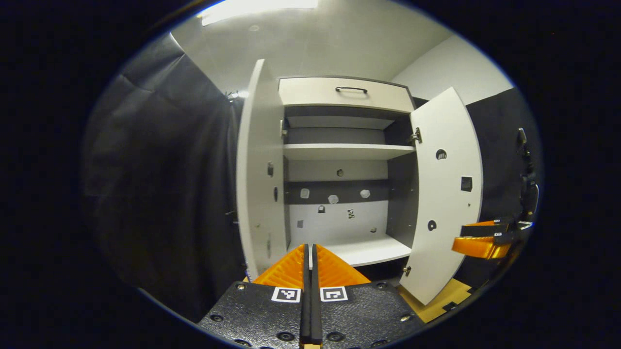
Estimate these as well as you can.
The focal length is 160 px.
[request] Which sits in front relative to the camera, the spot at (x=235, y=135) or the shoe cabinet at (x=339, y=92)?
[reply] The shoe cabinet at (x=339, y=92)
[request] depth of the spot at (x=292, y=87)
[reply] 0.464 m
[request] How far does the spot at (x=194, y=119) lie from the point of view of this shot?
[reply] 0.533 m
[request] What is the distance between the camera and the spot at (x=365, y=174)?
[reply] 0.736 m
